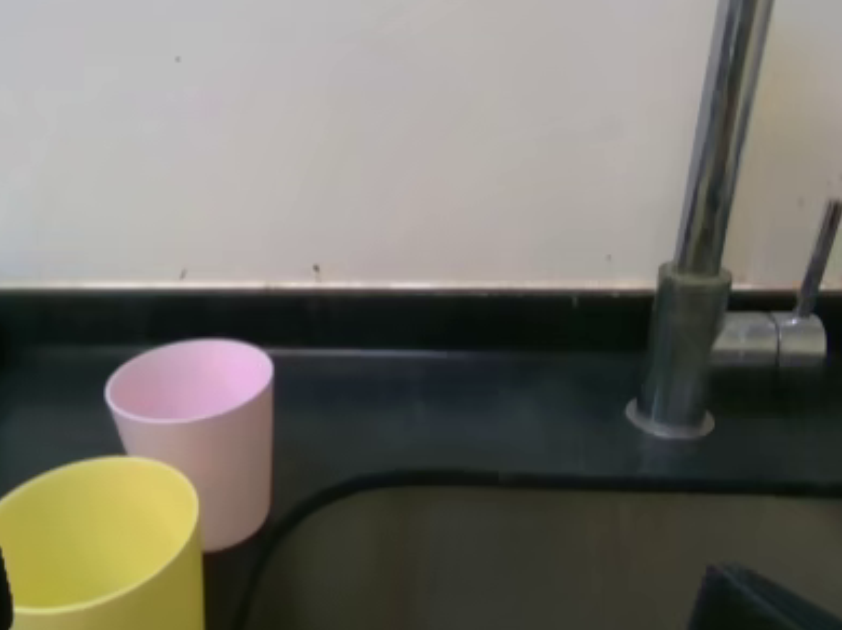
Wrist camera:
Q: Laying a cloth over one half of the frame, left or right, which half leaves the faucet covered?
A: right
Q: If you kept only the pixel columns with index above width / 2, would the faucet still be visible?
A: yes
